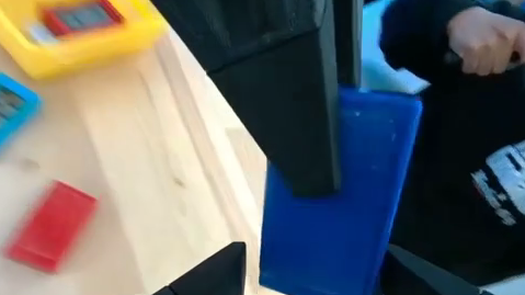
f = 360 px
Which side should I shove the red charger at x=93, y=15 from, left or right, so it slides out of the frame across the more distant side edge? Left.
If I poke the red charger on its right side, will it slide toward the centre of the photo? No.
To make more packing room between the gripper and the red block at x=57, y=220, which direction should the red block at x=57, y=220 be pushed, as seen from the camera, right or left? Left.
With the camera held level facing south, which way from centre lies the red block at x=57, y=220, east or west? East.
